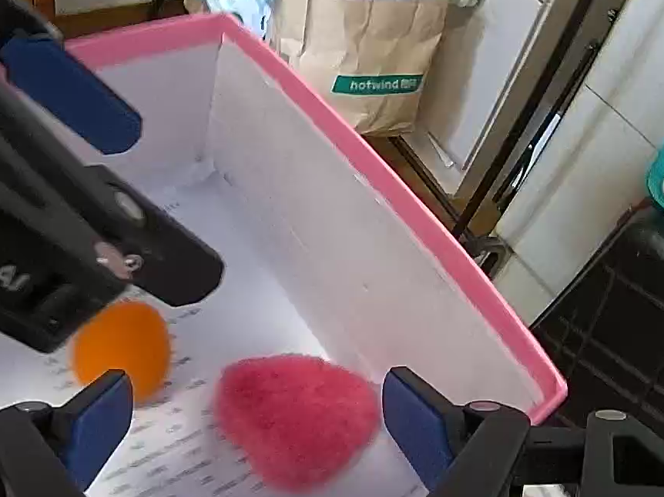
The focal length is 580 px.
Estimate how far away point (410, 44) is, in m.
1.002
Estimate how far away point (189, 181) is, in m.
0.310
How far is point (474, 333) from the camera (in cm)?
17.7
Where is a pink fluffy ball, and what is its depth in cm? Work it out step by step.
Position in the image: (299, 415)
Endpoints: (244, 360), (348, 464)
Size in pixels = sqrt((348 - 244)^2 + (464 - 360)^2) = 147 px
Actual size: about 6.0 cm
Depth = focal length * actual size / size in pixels = 580 * 6.0 / 147 = 23.7 cm
